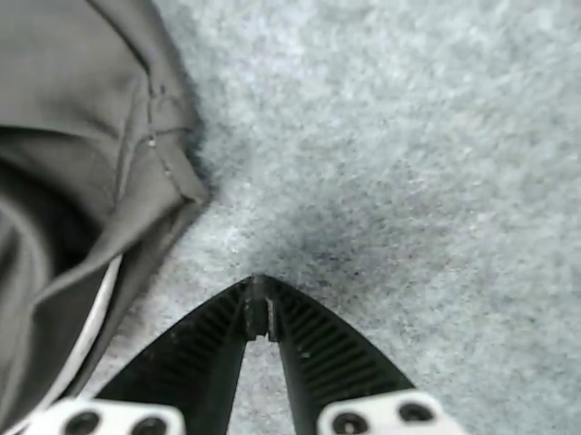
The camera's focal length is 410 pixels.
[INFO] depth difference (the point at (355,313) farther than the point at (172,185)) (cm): 3.8
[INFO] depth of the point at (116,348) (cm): 13.6
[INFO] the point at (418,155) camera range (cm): 9.7
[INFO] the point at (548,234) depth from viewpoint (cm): 10.4
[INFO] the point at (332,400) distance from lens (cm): 7.8
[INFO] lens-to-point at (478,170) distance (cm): 9.8
